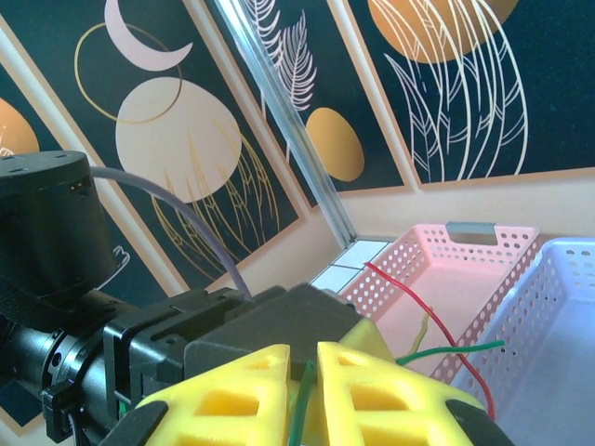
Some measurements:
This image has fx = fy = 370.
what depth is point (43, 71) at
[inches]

24.4 in

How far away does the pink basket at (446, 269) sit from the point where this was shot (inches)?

24.2 in

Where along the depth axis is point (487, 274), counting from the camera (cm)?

55.6 cm

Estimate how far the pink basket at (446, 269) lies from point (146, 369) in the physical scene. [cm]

58.7 cm

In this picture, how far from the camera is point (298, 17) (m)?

0.690 m

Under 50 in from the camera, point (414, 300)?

Yes

